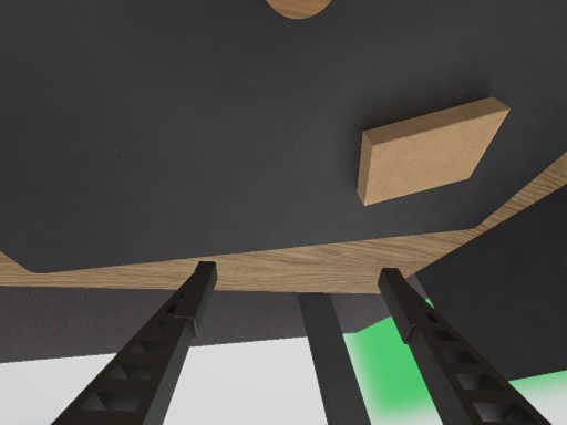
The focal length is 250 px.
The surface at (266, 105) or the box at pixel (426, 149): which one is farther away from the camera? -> the box at pixel (426, 149)
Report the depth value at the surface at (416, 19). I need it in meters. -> approx. 0.155 meters
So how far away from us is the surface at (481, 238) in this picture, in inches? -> approx. 24.2 inches
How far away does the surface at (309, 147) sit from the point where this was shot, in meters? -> approx. 0.216 meters
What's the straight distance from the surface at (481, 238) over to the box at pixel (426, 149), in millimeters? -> approx. 554 millimeters
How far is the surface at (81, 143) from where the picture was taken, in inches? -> approx. 6.9 inches
